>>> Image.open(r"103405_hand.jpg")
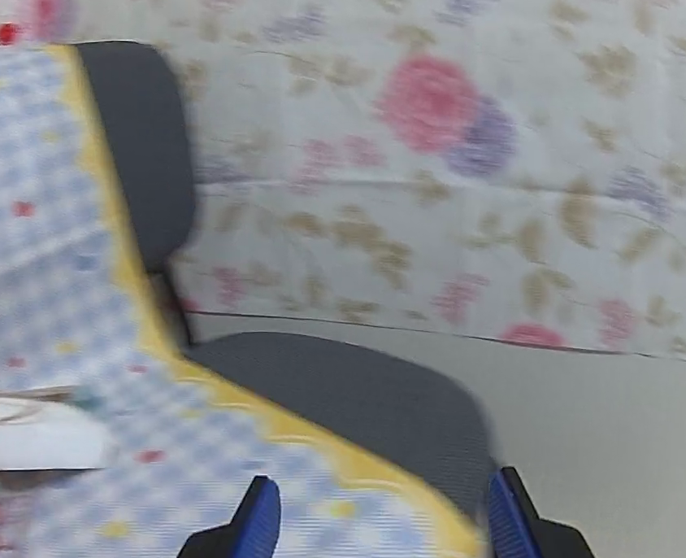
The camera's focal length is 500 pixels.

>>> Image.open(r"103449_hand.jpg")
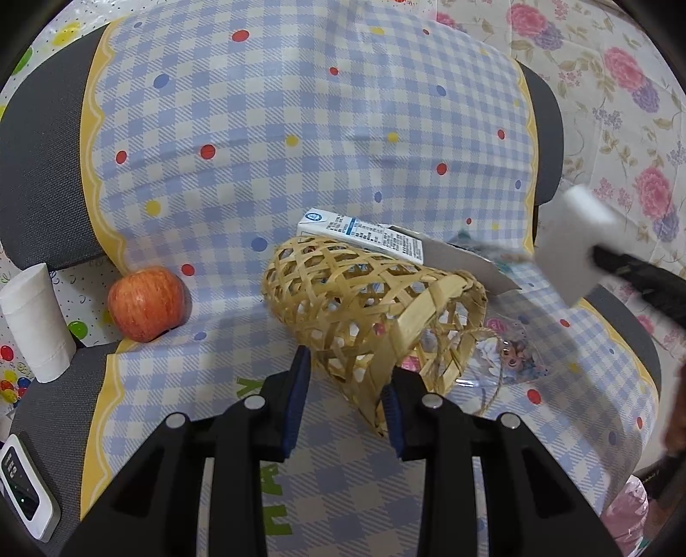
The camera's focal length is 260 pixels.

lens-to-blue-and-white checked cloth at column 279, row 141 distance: 19.1 cm.
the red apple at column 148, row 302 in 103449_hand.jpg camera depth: 18.1 cm.
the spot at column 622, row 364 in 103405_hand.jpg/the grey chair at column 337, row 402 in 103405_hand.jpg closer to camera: The grey chair at column 337, row 402 in 103405_hand.jpg.
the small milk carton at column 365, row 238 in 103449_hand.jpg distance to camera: 20.5 cm.
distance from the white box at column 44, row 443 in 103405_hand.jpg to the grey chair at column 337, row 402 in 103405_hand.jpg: 21.4 cm.
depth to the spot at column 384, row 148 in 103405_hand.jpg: 55.8 cm.
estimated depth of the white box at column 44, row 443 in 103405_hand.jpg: 26.9 cm.
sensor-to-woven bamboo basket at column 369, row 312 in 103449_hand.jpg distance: 9.9 cm.
